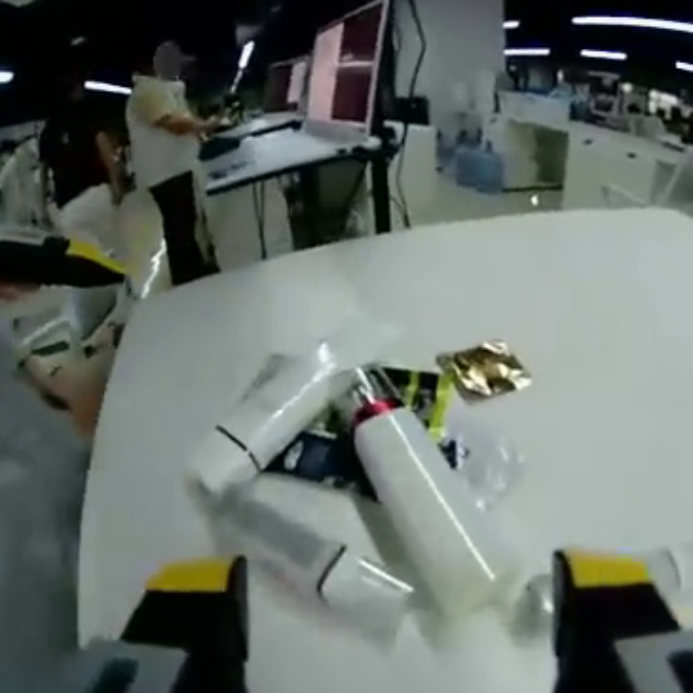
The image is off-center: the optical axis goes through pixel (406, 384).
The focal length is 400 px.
Operator: What is the camera-relative position of the white bottle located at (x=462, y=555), in mm, with the axes x right, y forward, z up?
Robot: (29, 174, -84)
Operator: Compute the position of the monitor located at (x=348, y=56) relative to the camera in mm. Axis convention: x right, y forward, z up.
Robot: (-88, 502, 540)
